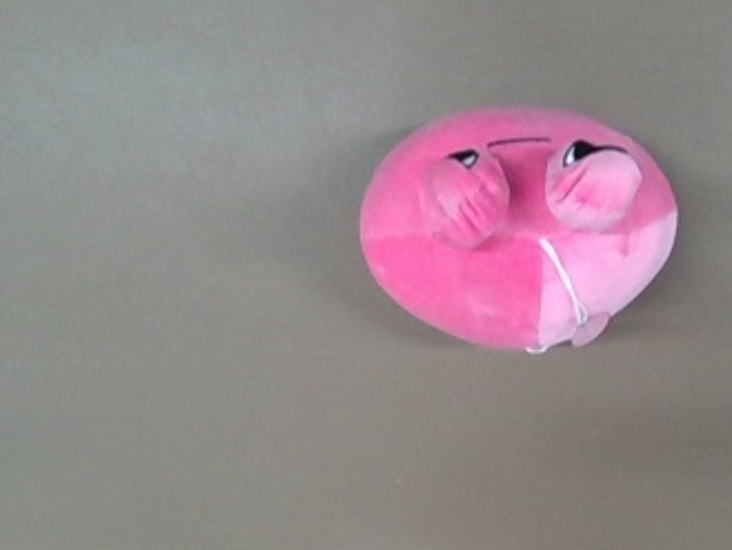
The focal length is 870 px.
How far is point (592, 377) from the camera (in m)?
0.63
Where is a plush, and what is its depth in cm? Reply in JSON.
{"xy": [517, 223], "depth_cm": 45.9}
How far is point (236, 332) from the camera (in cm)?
62.8
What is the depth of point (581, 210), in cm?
41.9
